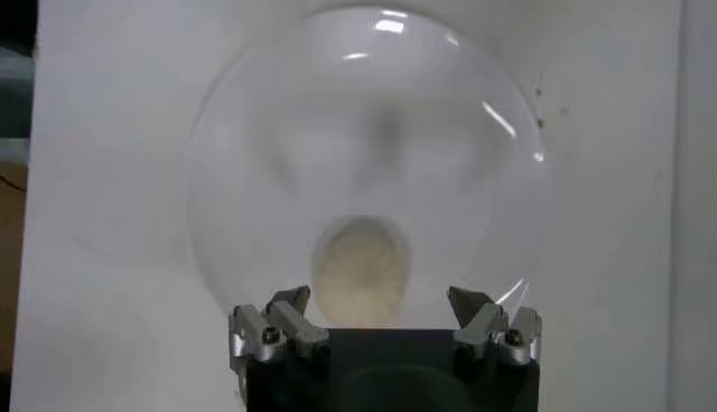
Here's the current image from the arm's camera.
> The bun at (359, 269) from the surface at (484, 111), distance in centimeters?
~18.2 cm
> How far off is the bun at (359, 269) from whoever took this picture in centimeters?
~32.3 cm
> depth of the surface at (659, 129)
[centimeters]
~35.9 cm
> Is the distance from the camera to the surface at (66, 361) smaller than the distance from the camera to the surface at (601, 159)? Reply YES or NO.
YES
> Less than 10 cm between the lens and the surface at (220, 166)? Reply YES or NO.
NO
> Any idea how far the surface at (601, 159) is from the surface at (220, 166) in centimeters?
~35.4 cm
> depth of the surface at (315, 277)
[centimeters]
~32.1 cm
